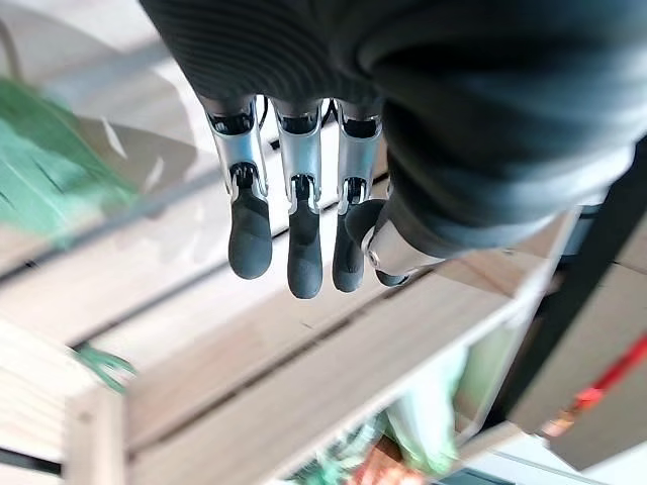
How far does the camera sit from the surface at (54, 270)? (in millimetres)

193 mm.

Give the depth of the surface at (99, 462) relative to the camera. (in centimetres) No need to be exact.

20 cm.

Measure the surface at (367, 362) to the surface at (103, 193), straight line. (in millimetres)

194 mm.

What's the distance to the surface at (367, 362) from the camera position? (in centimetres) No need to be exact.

24 cm.

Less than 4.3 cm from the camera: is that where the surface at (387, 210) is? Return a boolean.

False

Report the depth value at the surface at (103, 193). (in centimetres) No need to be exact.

15 cm.

